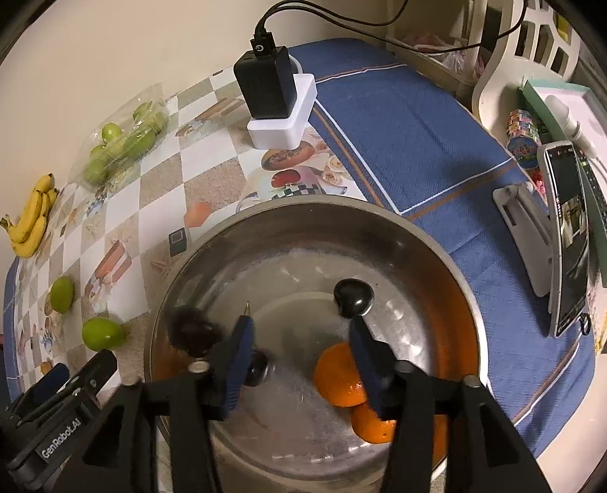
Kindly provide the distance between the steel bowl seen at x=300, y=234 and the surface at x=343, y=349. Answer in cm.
8.6 centimetres
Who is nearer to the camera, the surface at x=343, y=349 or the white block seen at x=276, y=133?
the surface at x=343, y=349
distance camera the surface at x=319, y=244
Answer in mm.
175 millimetres
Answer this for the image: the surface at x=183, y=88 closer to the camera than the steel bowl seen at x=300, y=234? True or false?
false
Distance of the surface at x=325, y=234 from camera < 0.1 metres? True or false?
false
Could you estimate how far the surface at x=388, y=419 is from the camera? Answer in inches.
2.4 inches
